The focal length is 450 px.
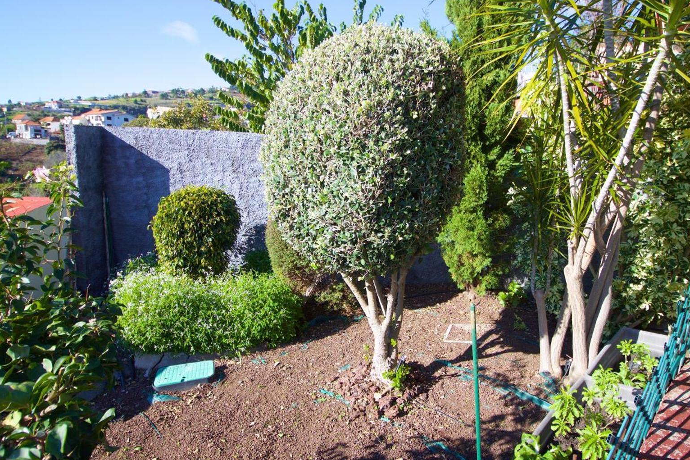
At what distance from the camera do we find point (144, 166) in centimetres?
732

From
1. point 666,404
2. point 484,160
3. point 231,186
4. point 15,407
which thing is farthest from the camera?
point 231,186

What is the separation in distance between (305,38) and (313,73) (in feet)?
18.9

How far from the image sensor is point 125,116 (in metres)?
58.0

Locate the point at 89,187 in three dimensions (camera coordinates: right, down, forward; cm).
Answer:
(-383, -64, 694)

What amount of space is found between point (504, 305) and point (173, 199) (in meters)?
4.69

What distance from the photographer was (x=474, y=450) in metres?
3.18

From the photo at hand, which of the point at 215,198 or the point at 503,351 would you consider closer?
the point at 503,351

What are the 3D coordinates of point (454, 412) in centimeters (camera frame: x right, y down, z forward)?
(90, 148, 362)

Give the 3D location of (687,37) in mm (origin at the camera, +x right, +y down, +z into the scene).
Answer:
(2410, -1357, 3083)

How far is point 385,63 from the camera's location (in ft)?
9.84

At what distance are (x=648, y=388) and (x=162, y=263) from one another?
5.62 meters

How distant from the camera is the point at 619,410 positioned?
2.94 m

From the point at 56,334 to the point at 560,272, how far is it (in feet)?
16.0

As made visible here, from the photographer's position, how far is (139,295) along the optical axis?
17.0 ft

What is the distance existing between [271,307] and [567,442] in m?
3.16

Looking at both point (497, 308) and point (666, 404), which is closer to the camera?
point (666, 404)

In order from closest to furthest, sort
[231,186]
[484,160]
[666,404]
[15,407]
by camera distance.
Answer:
[15,407] → [666,404] → [484,160] → [231,186]

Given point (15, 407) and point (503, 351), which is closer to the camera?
point (15, 407)

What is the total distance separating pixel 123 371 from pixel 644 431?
4469 millimetres

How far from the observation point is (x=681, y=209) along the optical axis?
4136 mm

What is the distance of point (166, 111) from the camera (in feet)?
76.4

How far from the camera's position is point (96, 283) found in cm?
710
